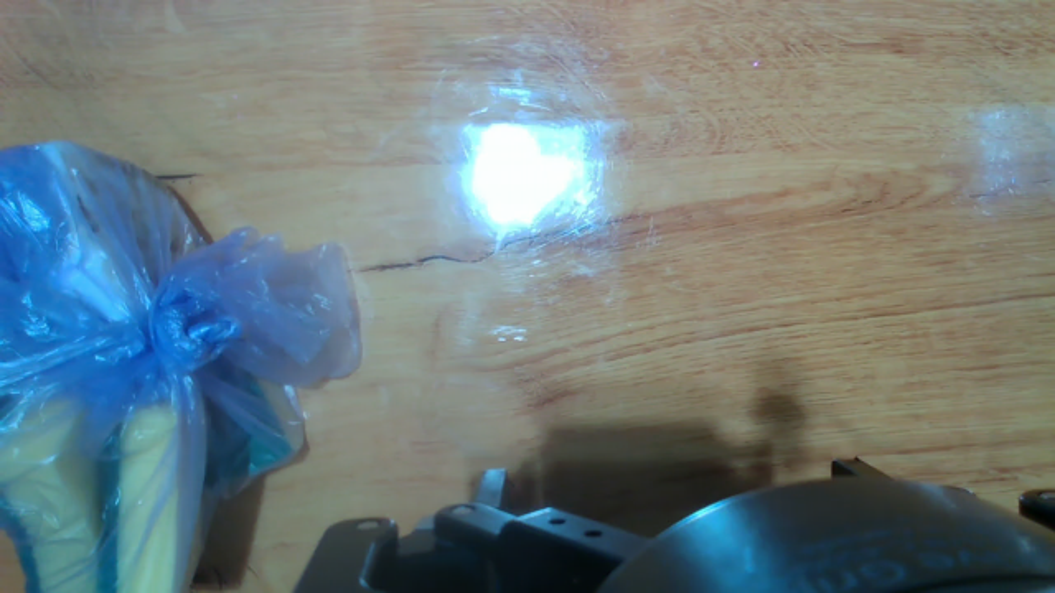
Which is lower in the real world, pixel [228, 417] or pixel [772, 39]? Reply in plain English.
Of pixel [228, 417] and pixel [772, 39], pixel [772, 39] is lower.
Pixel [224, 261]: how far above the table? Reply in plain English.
Pixel [224, 261] is 8.1cm above the table.
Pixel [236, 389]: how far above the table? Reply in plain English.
Relative to the table, the height of pixel [236, 389] is 5.3cm.
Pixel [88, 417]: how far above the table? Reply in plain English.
Pixel [88, 417] is 12.7cm above the table.
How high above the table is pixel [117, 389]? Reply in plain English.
Pixel [117, 389] is 11.6cm above the table.
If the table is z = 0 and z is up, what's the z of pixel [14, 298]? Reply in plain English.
Relative to the table, the height of pixel [14, 298] is 12.6cm.
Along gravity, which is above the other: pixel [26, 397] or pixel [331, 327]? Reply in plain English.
The one that's higher is pixel [26, 397].
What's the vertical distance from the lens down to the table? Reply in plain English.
The lens's height over the table is 42.4cm.
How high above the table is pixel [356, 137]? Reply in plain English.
Relative to the table, the height of pixel [356, 137] is 0.0cm.
